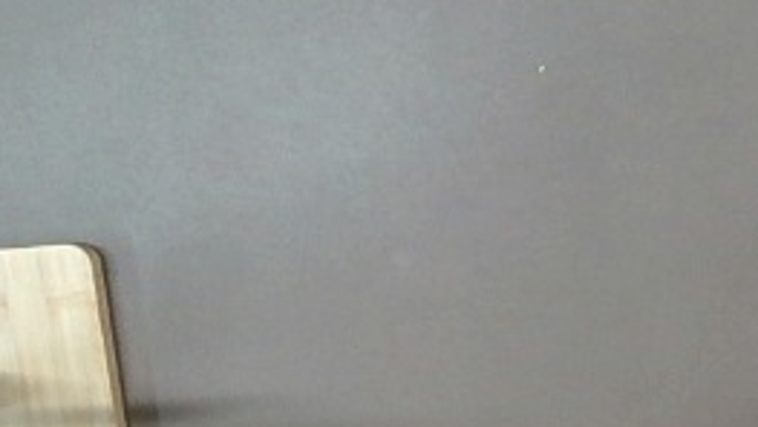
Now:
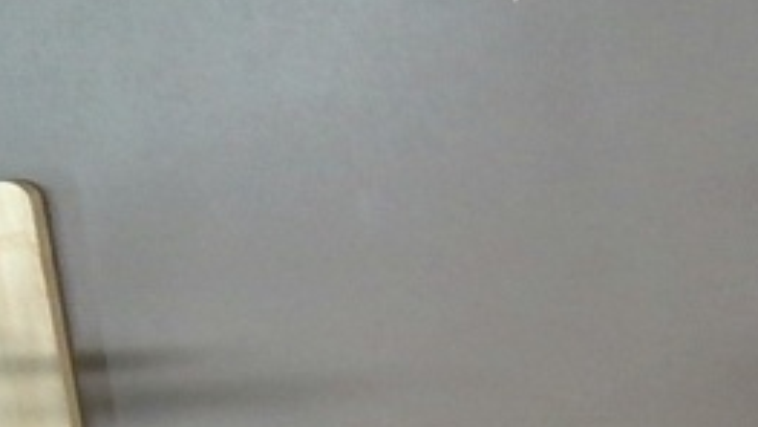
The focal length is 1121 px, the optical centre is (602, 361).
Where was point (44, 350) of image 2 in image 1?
[100, 402]
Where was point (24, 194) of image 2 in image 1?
[85, 256]
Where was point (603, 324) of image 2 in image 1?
[626, 369]
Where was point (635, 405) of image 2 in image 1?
out of view
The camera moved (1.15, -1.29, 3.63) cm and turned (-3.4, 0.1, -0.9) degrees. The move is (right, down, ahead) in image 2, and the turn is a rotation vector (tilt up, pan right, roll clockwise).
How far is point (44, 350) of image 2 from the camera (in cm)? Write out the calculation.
Same point in image 1: (100, 402)
Lens distortion: small
With the camera's turn undone = (100, 402) rotated by (3.4, -0.1, 0.9) degrees = (98, 328)
Disparity in x = 98 - 44 = 54 px
Pixels from centre = 98 - 602 = -504 px
Depth = (focal length * move right - pixels from centre * move ahead) / disparity = (1121 * 1.15 - (-504) * 3.63) / 54 = (1289.15 - (-1829.52)) / 54 = 3118.67 / 54 = 57.8 cm
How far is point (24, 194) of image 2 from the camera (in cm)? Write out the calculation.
Same point in image 1: (85, 256)
Lens distortion: small
With the camera's turn undone = (85, 256) rotated by (3.4, -0.1, 0.9) degrees = (81, 180)
Disparity in x = 81 - 24 = 57 px
Pixels from centre = 81 - 602 = -521 px
Depth = (focal length * move right - pixels from centre * move ahead) / disparity = (1121 * 1.15 - (-521) * 3.63) / 57 = (1289.15 - (-1891.23)) / 57 = 3180.38 / 57 = 55.8 cm
